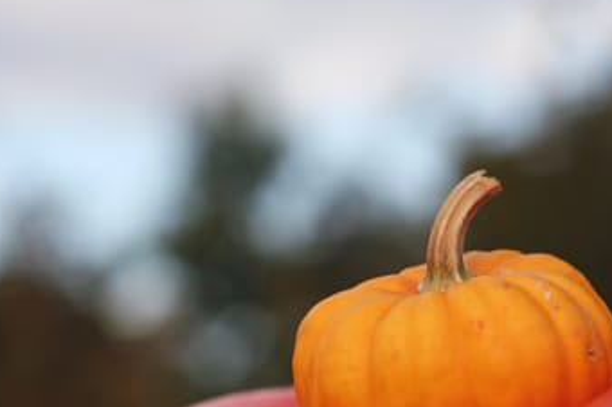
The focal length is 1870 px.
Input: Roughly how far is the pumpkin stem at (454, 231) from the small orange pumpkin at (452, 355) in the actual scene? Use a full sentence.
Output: Between the pumpkin stem at (454, 231) and the small orange pumpkin at (452, 355), the distance is 4.1 centimetres.
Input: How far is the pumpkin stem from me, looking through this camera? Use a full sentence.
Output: Along the camera's viewing axis, the pumpkin stem is 47.0 centimetres out.
